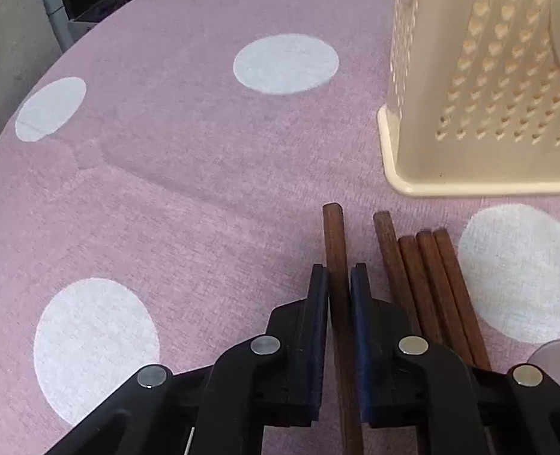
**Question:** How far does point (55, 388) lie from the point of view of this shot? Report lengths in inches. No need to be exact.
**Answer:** around 5 in

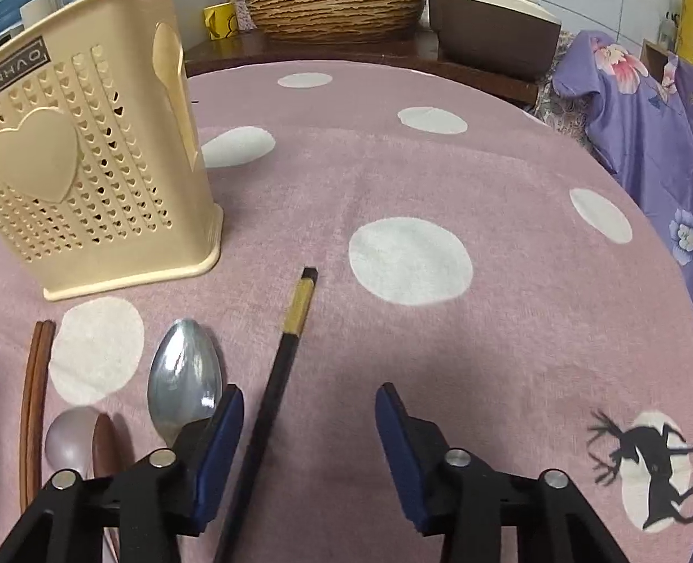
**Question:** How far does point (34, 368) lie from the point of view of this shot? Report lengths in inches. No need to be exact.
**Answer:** around 5 in

